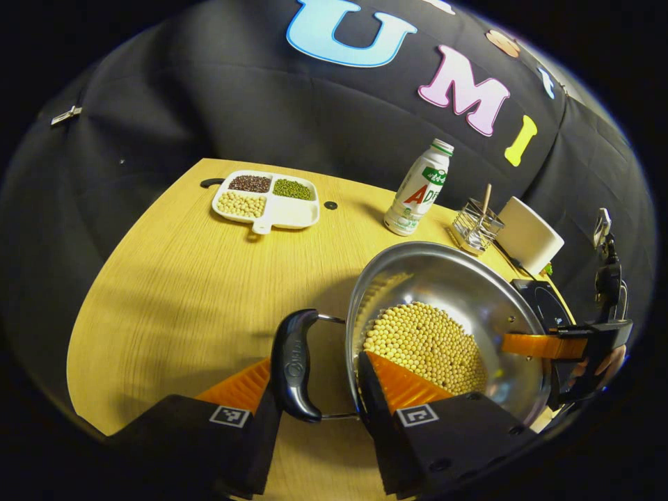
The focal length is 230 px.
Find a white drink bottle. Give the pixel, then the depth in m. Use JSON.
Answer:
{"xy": [418, 189], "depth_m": 0.331}

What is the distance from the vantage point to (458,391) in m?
0.16

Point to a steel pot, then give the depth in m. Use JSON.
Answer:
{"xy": [453, 278], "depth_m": 0.246}

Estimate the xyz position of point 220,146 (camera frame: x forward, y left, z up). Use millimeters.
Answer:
(414, 259, 277)

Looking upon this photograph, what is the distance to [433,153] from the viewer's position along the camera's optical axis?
0.30 m

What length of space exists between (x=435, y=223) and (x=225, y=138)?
1.771 ft

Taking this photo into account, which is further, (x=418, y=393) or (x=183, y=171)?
(x=183, y=171)

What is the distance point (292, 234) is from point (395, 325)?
0.18 m

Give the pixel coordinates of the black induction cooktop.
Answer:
(543, 303)

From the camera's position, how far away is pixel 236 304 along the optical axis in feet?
0.61

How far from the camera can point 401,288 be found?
236mm

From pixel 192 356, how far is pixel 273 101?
542 mm

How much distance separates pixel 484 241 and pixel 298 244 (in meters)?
0.40

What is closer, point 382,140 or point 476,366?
point 476,366

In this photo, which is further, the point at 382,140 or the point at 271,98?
the point at 382,140

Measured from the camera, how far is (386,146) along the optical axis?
21.14 inches

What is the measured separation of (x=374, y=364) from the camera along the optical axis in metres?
0.12

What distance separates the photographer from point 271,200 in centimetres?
31.0

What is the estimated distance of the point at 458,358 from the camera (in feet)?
0.64

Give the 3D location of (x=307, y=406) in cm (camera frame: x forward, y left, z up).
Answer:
(8.1, 1.1, -8.4)
